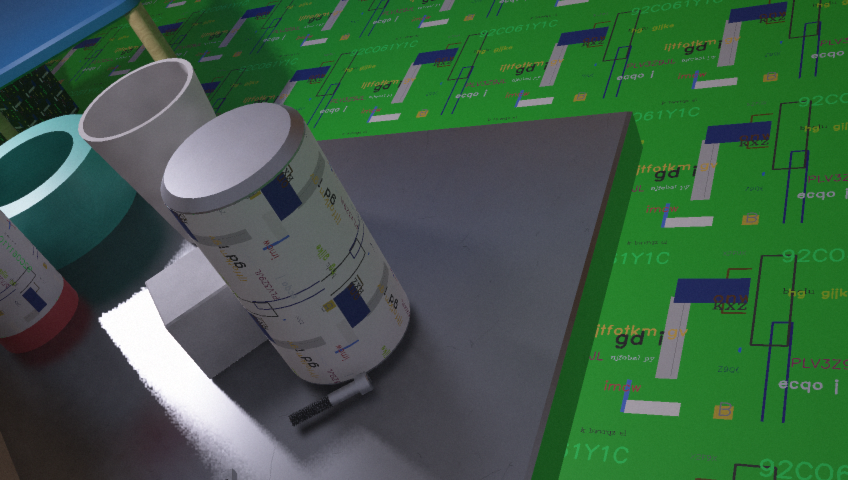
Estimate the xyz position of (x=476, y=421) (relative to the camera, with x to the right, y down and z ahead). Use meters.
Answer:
(0.022, 0.076, 0.390)

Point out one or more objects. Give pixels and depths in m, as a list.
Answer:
- block [203,313]: 0.450 m

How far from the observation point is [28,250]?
536 millimetres

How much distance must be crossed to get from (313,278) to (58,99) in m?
2.268

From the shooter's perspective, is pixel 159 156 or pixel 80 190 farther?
pixel 80 190

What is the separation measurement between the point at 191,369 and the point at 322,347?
10.5 cm

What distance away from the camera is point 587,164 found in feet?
1.571

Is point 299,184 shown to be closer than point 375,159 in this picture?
Yes

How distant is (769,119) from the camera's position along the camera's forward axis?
1467 mm

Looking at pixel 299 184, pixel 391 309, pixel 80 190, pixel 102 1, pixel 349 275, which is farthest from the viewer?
pixel 102 1

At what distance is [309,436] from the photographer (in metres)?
0.419

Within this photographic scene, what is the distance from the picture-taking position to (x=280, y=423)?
43.2 cm

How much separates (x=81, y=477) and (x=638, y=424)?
843 millimetres

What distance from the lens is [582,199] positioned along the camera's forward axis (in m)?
0.462

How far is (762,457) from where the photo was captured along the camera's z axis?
1.076 metres

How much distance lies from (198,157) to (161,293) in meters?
0.109

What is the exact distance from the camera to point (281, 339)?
414mm

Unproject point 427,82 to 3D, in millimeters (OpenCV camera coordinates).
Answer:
(7, -326, 1929)
